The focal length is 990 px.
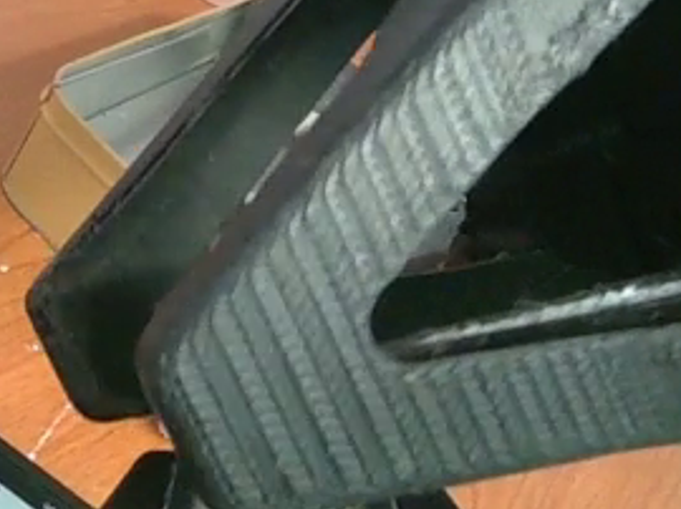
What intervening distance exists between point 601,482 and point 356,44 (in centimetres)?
42.4

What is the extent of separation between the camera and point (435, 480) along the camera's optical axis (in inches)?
2.87

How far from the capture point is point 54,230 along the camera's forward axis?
15.09 inches

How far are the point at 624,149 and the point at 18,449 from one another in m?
0.26

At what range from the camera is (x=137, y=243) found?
96 mm

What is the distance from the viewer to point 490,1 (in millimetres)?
67

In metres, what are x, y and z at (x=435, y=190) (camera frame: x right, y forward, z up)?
(0.006, 0.068, 0.005)

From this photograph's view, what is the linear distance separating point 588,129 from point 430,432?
59mm

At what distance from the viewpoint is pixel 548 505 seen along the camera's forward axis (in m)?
0.46

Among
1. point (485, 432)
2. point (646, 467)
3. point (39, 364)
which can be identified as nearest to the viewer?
point (485, 432)

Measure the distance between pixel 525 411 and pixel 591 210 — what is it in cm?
5.3

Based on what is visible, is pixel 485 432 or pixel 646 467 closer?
pixel 485 432

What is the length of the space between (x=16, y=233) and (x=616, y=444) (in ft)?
1.12

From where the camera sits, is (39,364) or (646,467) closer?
(39,364)

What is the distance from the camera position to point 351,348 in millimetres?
68

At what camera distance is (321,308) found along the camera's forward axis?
0.221 ft

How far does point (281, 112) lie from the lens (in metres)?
0.10

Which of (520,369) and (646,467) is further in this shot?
(646,467)

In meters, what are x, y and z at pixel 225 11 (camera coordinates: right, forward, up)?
(-0.056, 0.468, 0.118)

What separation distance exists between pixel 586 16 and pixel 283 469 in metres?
0.04

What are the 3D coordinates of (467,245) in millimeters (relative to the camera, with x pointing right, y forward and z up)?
(16, 127, 1)

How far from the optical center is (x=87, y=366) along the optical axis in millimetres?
94

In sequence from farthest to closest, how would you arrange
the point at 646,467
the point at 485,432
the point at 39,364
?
the point at 646,467
the point at 39,364
the point at 485,432
